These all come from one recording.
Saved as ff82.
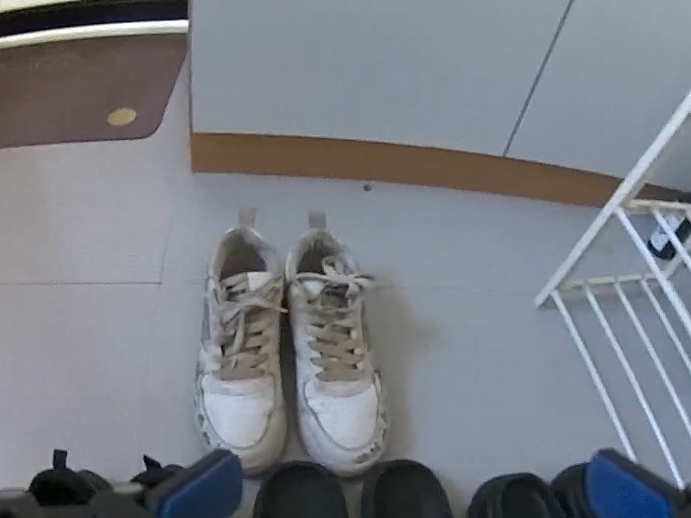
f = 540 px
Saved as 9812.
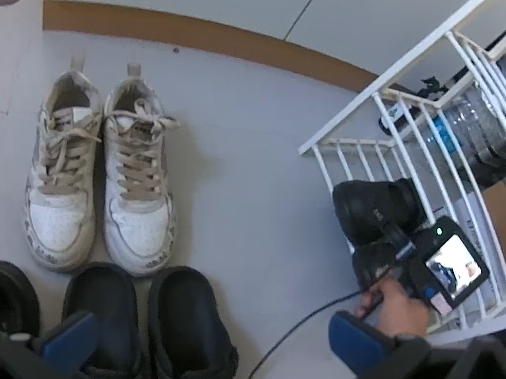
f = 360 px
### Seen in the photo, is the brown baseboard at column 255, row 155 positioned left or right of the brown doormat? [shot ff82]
right

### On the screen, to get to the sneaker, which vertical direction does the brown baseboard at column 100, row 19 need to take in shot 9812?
down

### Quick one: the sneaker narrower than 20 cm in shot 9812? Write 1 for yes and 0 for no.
1

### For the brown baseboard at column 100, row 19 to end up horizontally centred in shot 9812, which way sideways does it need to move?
right

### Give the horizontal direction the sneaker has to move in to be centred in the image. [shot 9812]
right

